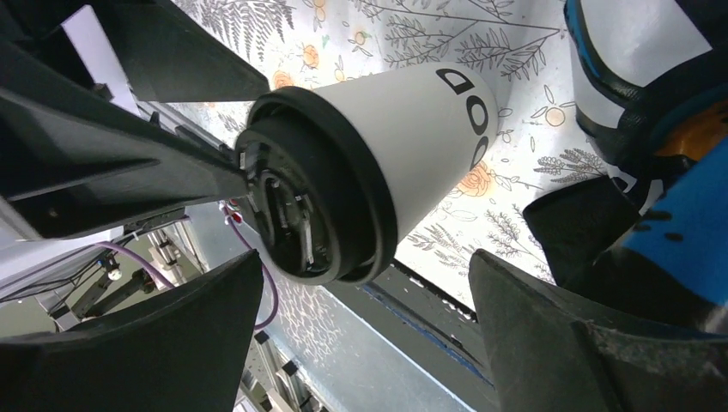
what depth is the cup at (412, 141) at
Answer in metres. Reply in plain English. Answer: From the lens, the cup at (412, 141) is about 0.143 m away.
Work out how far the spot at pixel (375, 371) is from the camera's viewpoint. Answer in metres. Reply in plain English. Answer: The spot at pixel (375, 371) has a depth from the camera of 0.485 m.
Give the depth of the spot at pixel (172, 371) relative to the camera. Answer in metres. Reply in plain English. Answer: The spot at pixel (172, 371) has a depth from the camera of 0.081 m.
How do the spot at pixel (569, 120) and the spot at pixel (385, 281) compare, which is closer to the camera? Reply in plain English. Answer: Comparing the spot at pixel (569, 120) with the spot at pixel (385, 281), the nearer to the camera is the spot at pixel (569, 120).
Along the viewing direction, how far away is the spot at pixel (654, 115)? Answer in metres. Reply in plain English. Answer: The spot at pixel (654, 115) lies at roughly 0.103 m from the camera.
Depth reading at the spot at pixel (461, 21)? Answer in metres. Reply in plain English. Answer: Seen from the camera, the spot at pixel (461, 21) lies at a depth of 0.189 m.
